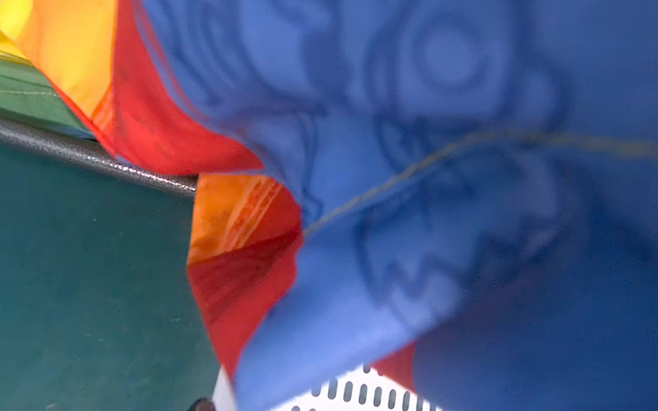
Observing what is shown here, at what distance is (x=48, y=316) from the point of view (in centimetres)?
19.3

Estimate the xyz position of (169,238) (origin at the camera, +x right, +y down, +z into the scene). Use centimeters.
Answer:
(-8.4, 1.6, 21.5)

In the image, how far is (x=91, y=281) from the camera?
0.659 feet

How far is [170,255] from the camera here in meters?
0.214

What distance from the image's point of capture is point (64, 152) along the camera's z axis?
198mm

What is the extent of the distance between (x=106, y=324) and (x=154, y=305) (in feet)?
0.072

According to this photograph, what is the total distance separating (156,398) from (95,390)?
27mm

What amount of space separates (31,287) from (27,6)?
0.408ft

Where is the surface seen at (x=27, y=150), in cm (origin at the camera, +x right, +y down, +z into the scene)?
(-14.6, -2.6, 19.6)

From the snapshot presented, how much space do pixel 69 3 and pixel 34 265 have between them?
13.0 cm

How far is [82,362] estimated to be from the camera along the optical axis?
0.195m

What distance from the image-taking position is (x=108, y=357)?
199 mm

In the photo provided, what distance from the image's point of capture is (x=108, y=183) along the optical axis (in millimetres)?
209

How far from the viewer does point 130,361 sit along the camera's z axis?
20.1 cm

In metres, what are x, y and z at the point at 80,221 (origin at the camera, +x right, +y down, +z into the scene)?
(-0.123, 0.007, 0.203)

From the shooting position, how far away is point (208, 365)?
0.697ft
